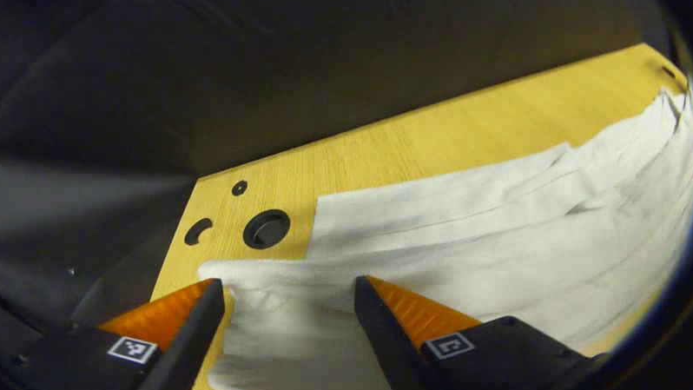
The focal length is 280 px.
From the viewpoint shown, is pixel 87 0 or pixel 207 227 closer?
pixel 87 0

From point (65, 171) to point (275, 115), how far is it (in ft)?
1.067

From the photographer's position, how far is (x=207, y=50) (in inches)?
7.45

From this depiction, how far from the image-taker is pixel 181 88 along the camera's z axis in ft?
0.710

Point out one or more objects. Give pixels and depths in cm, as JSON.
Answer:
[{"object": "wooden table", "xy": [425, 144], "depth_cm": 30.0}, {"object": "black cloth wall", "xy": [253, 31], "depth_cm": 18.5}, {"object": "white trousers", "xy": [495, 248], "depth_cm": 18.1}]

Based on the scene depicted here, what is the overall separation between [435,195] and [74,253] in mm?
539

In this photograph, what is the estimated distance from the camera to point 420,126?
321 millimetres

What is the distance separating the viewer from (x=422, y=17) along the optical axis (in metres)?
0.202

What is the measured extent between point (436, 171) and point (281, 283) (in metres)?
0.186

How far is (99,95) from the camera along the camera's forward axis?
18.4cm

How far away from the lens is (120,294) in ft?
1.194

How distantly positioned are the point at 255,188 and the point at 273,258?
4.63 inches

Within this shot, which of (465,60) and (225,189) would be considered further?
(225,189)

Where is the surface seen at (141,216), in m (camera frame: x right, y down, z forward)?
(-0.313, 0.050, 0.346)

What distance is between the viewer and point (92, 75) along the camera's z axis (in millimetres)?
161

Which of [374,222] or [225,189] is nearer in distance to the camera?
[374,222]

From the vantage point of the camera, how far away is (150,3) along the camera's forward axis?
0.128 metres

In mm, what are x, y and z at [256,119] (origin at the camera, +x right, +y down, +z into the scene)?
(-97, -93, 281)
